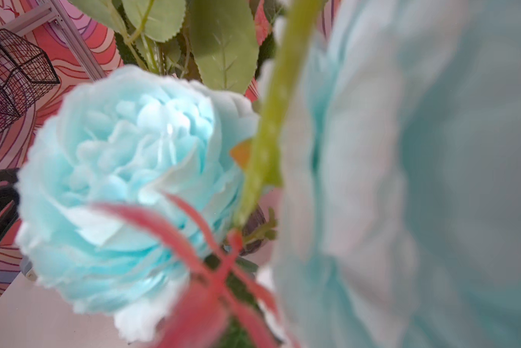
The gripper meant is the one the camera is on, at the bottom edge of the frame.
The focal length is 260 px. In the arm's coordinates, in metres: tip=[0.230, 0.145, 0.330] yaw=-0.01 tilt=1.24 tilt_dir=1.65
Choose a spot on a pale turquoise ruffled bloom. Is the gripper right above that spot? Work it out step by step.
Pale turquoise ruffled bloom: pixel (140, 137)
Where the gripper would land: below the image
Error right in the image ≈ -0.016 m
Error up in the image ≈ 0.040 m
Image right, in the arm's axes = (cos(yaw), sin(yaw)) = (cos(-0.01), sin(-0.01)) = (1.000, -0.010)
Image up, in the arm's axes = (-sin(yaw), cos(yaw)) = (0.010, 1.000)
Move = error right × image right + error up × image up = -0.016 × (1.000, -0.010) + 0.040 × (0.010, 1.000) = (-0.016, 0.040) m
New position = tip + move = (0.230, 0.145) + (-0.016, 0.040) = (0.214, 0.185) m
Length of the move = √((-0.016)² + 0.040²) = 0.043 m
Lined up (within 0.02 m)? 0.043 ≥ 0.02, so no
